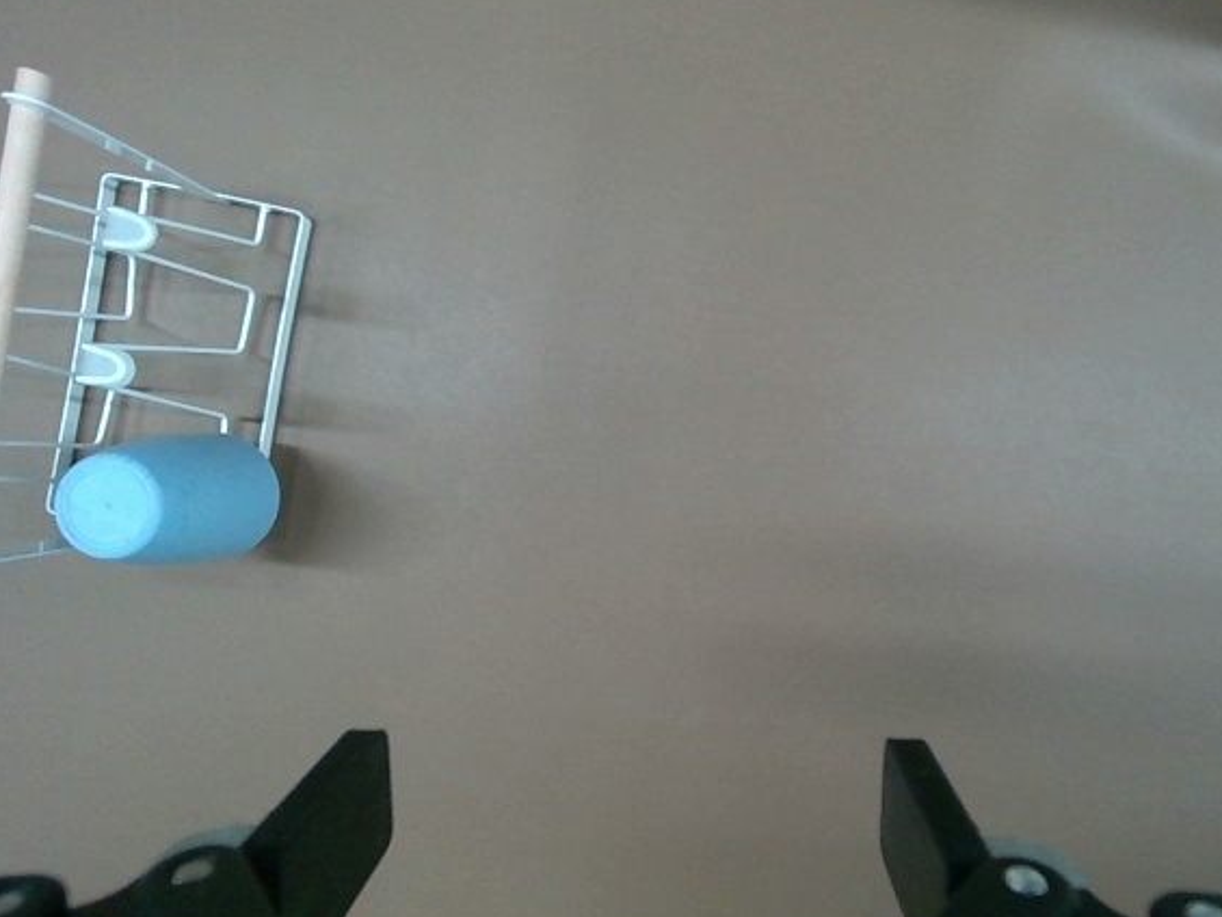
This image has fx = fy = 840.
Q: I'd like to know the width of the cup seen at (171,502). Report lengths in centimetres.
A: Close to 6.6 centimeters.
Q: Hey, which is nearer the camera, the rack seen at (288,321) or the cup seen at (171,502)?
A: The closer one is the cup.
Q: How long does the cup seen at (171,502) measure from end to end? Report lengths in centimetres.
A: About 11.8 centimeters, I think.
